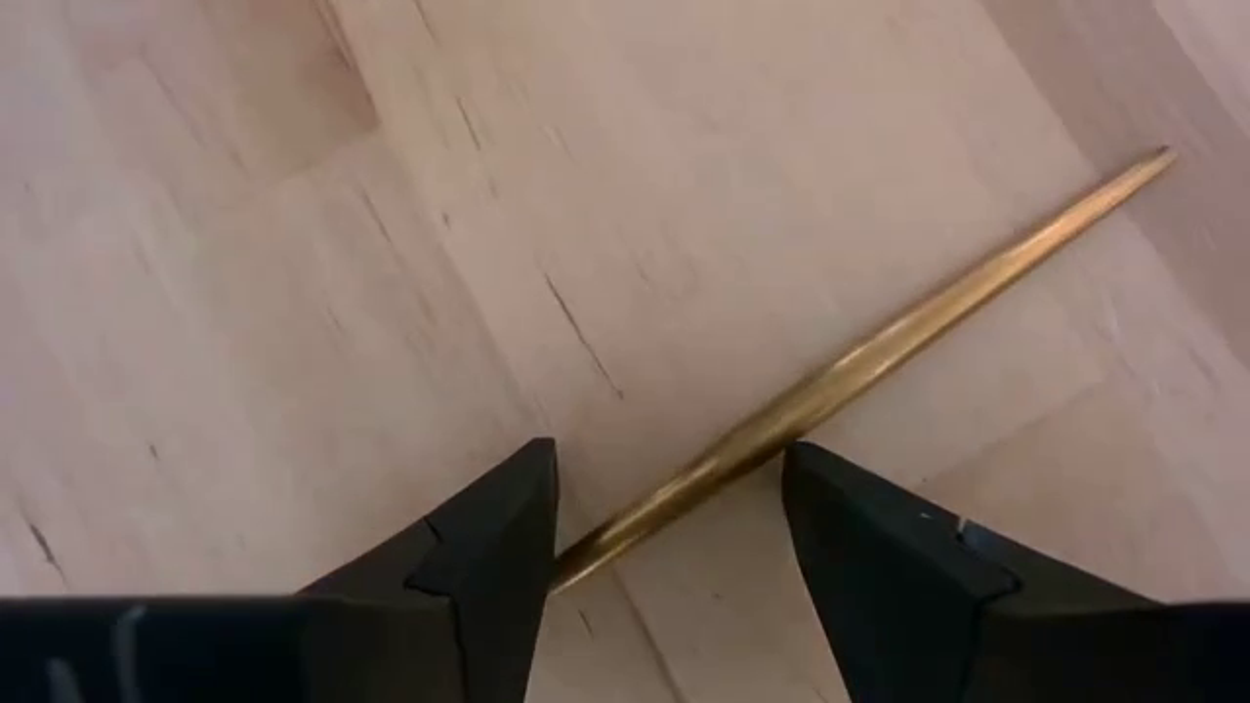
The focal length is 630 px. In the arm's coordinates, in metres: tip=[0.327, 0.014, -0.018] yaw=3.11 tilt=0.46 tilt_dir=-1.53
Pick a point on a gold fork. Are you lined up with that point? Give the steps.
Gold fork: at (862, 362)
Where the gripper would land: (680, 463)
Gap right in the picture: about 0.029 m
Gap up in the picture: about 0.017 m
Picture right, in the arm's axes = (cos(yaw), sin(yaw)) = (cos(3.11), sin(3.11)) = (-1.000, 0.032)
Picture up, in the arm's axes = (-sin(yaw), cos(yaw)) = (-0.032, -1.000)
Move = gap right * picture right + gap up * picture up = 0.029 * (-1.000, 0.032) + 0.017 * (-0.032, -1.000) = (-0.030, -0.016) m
Goal = tip + move = (0.327, 0.014) + (-0.030, -0.016) = (0.297, -0.002) m
Length of the move = sqrt((-0.030)^2 + (-0.016)^2) = 0.034 m
Lined up (within 0.02 m)? 0.034 >= 0.02, so no
